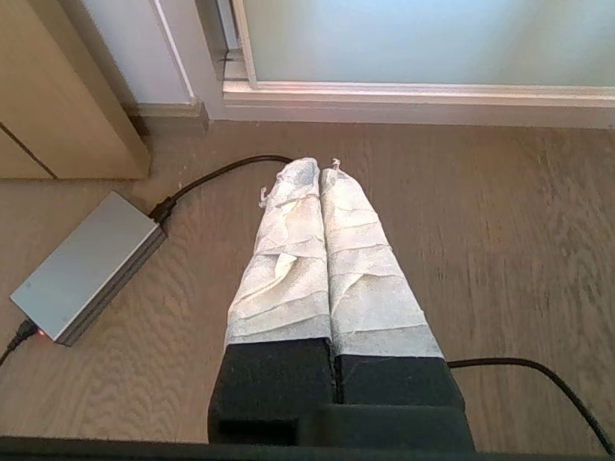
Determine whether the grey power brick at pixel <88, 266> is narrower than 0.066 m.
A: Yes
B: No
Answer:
B: No
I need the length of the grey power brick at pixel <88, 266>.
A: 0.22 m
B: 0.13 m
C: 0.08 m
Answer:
A: 0.22 m
